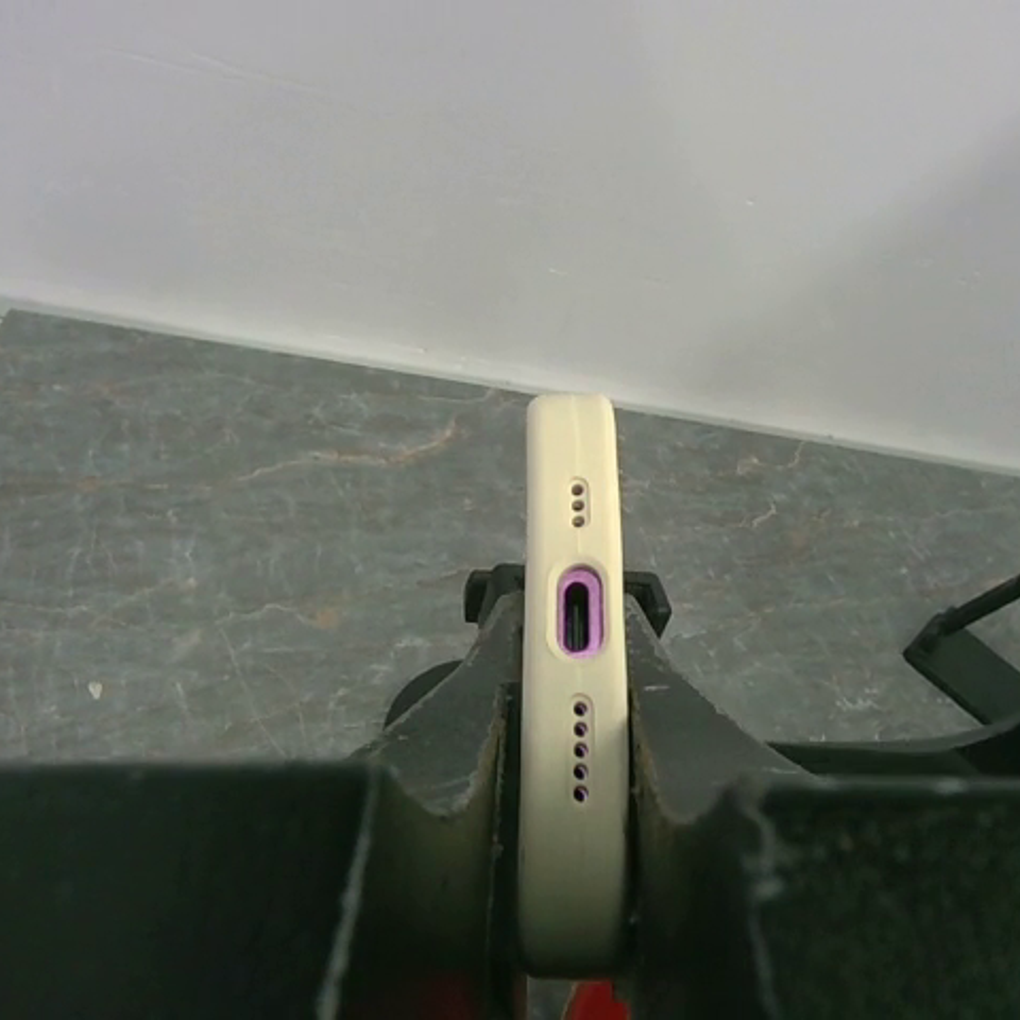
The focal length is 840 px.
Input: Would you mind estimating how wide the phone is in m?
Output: about 0.011 meters
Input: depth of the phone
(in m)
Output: about 0.091 meters
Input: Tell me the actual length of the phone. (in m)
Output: about 0.069 meters
